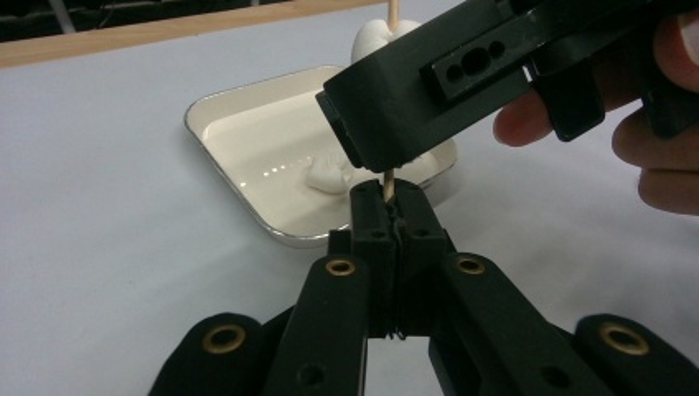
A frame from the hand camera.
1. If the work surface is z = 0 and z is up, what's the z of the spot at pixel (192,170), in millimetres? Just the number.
0
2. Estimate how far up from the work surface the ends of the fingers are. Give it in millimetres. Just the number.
83
